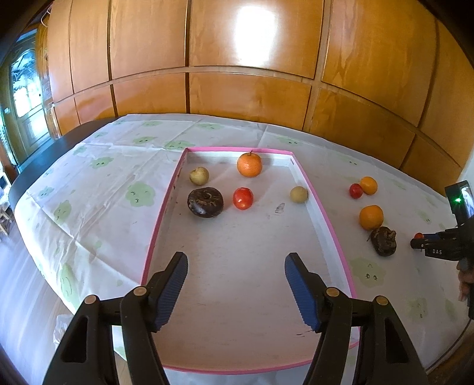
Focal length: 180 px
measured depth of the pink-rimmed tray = 19 centimetres
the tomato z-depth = 22 centimetres
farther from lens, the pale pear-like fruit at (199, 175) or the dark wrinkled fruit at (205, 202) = the pale pear-like fruit
